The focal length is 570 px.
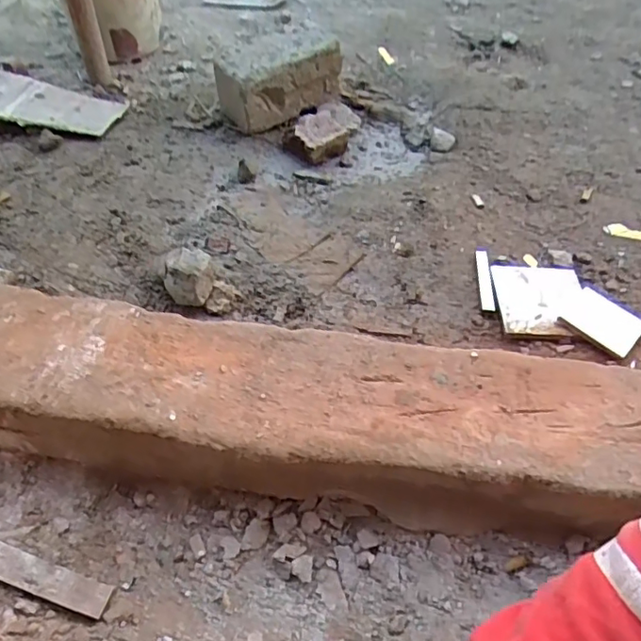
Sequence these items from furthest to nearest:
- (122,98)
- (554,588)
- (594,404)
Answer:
1. (122,98)
2. (594,404)
3. (554,588)

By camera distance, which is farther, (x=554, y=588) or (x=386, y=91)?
(x=386, y=91)

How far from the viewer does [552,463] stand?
461mm

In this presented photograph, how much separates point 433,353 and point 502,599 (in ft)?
0.720

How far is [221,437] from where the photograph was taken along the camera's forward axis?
0.487m

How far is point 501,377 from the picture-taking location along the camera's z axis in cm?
51.3

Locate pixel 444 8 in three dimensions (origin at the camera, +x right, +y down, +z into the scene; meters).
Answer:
(0.303, -0.765, 1.392)

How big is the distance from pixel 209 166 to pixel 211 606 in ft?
2.209

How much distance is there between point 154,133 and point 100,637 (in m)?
0.784

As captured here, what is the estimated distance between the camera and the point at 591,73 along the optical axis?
46.18 inches

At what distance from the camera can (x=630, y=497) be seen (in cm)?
44.9

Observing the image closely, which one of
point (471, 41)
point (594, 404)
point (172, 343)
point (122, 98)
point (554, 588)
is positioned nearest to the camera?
point (554, 588)

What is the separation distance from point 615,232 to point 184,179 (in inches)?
25.58

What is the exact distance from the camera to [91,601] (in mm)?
497

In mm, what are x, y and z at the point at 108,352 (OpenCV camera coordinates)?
(-199, 30, 534)

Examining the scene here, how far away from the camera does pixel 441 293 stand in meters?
0.740

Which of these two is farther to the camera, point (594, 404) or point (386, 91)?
point (386, 91)

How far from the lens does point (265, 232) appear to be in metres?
0.832

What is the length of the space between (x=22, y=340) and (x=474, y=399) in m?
0.427

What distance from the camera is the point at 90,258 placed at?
777 mm

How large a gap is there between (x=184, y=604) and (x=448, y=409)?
0.287 meters

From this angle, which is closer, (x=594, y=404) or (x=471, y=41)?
(x=594, y=404)

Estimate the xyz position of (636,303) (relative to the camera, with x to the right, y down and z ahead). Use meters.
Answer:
(0.404, -0.022, 0.726)
